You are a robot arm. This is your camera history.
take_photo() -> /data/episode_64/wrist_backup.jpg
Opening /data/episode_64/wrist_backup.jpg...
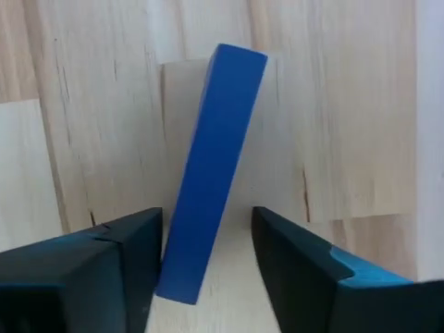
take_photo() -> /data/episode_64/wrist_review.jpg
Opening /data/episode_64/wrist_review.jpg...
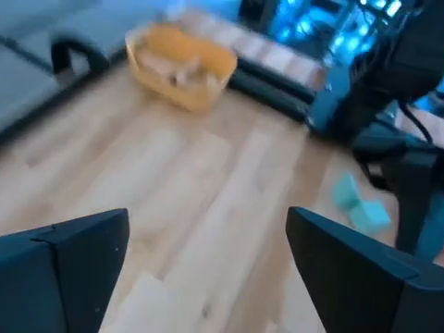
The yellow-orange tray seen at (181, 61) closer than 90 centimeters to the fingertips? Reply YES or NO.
YES
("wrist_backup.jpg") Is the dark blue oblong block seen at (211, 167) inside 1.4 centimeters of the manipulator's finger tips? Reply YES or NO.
NO
